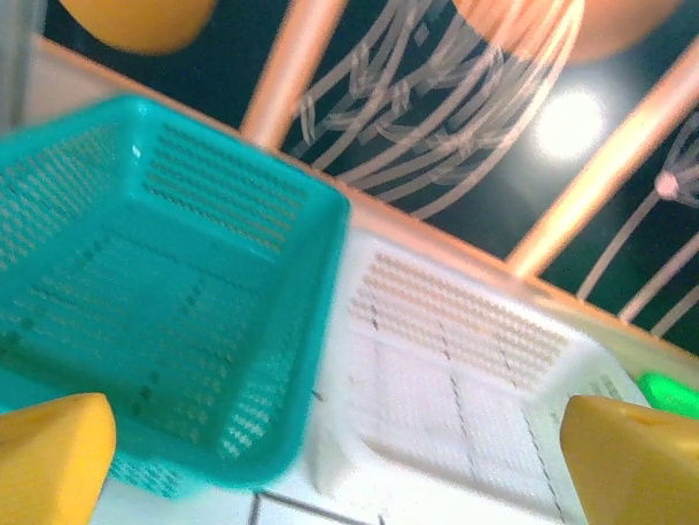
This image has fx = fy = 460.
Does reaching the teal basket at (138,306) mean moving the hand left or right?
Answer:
Left
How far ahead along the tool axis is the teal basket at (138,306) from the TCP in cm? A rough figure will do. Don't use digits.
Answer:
Twenty-five centimetres
